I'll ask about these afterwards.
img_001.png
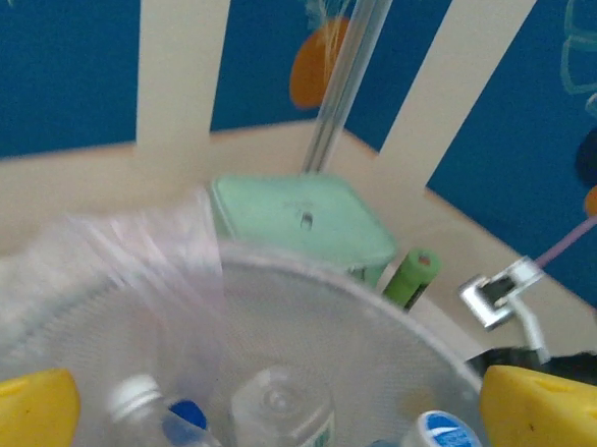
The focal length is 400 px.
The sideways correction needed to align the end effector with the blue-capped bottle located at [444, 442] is 7.8 cm right.
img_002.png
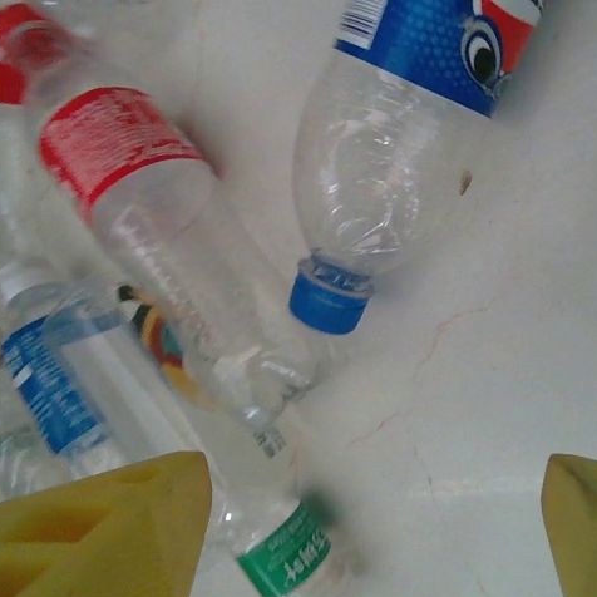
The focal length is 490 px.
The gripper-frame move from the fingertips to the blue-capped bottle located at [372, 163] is 0.1 cm left, 4.1 cm up and 8.9 cm forward.
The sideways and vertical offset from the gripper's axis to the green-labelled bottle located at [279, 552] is 4.5 cm left and 13.8 cm down.
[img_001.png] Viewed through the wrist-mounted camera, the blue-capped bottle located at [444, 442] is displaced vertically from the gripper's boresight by 9.2 cm down.
